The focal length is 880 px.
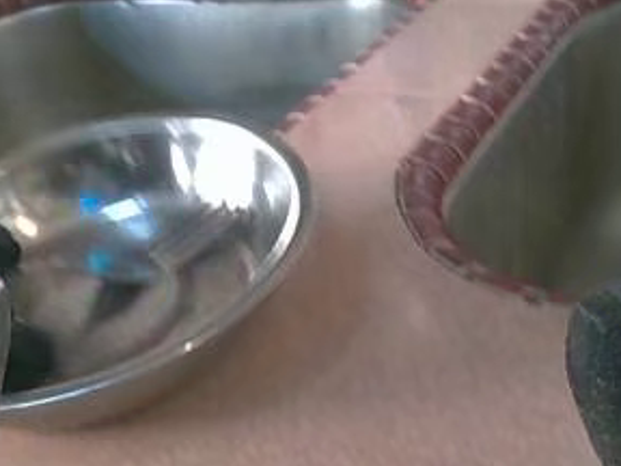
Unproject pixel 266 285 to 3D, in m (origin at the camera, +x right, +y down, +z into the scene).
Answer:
(-0.011, 0.014, 0.220)

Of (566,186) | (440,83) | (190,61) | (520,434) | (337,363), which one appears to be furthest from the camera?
(190,61)

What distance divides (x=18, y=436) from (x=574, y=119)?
36.1 cm

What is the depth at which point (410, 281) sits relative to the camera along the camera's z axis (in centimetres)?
26.8

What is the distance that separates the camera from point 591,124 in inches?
19.94

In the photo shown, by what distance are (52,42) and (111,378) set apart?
584 millimetres

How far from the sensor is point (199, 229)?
293mm

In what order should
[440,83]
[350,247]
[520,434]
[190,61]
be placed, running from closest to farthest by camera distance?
[520,434]
[350,247]
[440,83]
[190,61]

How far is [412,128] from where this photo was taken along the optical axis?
1.207 feet

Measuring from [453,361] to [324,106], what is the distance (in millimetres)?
196

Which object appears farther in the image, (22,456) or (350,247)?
(350,247)

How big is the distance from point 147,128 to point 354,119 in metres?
0.112

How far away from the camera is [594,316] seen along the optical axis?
98 mm

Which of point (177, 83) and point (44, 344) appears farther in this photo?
point (177, 83)

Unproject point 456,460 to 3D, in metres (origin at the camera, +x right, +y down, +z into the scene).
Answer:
(0.034, 0.053, 0.204)

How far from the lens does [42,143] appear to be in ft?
0.990

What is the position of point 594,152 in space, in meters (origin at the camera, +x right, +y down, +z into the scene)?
(0.161, -0.046, 0.516)

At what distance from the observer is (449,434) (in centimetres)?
21.1

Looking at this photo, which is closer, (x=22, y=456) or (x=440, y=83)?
(x=22, y=456)

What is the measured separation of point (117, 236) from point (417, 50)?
215 millimetres

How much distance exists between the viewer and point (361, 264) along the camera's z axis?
28.0 cm

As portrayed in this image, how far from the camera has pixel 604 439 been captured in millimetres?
96

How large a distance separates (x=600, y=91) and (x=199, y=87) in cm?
31.8
